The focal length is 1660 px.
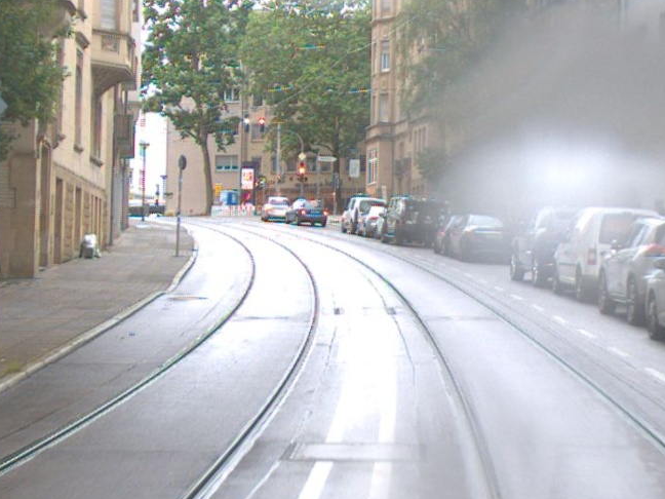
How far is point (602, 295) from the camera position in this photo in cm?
2936

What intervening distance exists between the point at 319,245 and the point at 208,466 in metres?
48.4

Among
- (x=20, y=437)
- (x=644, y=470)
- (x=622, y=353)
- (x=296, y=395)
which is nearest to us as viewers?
(x=644, y=470)

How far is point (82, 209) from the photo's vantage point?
4701 centimetres

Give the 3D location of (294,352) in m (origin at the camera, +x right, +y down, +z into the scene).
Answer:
(-0.46, 1.19, 20.16)

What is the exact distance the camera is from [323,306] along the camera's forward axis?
29734mm

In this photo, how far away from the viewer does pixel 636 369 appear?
1826 cm

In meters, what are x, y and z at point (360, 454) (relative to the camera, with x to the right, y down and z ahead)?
(0.20, 1.35, 11.49)

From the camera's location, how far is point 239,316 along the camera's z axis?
26.8 m

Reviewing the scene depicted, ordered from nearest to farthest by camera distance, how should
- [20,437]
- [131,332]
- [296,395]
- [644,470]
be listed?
[644,470] < [20,437] < [296,395] < [131,332]

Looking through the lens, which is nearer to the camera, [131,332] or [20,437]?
[20,437]

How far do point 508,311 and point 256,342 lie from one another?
24.3 ft

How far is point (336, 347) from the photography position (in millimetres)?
20955

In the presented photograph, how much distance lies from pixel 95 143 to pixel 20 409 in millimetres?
36166

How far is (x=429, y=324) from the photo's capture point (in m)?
25.4

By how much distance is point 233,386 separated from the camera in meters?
16.4

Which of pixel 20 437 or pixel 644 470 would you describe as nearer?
pixel 644 470

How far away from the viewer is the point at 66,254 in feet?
142

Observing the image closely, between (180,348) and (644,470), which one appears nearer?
(644,470)

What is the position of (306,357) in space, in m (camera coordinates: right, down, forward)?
(-0.30, 1.22, 19.54)

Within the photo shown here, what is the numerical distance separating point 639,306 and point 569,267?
789 centimetres

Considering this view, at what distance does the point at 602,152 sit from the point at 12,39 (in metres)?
29.5

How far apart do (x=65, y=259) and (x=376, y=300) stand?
47.6ft
